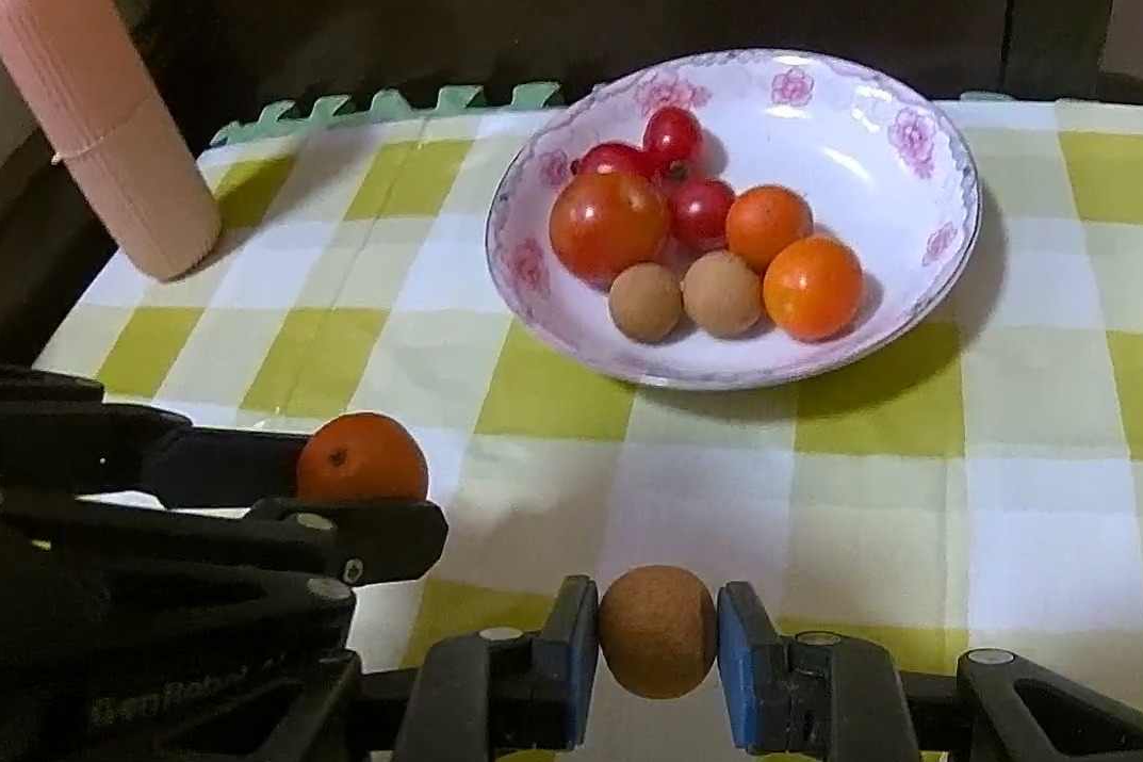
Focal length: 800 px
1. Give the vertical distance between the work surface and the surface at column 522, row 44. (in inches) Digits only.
0.9
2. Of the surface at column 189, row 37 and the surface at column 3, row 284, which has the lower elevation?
surface at column 3, row 284
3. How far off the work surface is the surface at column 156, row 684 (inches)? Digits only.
5.9
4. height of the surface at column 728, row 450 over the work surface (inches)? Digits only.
0.0
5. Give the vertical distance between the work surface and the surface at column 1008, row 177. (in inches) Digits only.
0.0
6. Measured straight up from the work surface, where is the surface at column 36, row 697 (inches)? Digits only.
6.5
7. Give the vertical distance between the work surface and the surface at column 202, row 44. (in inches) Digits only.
2.3
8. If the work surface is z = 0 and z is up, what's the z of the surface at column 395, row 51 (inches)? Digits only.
1.1
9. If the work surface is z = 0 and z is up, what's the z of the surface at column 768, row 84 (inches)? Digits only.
0.8
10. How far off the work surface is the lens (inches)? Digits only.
8.8
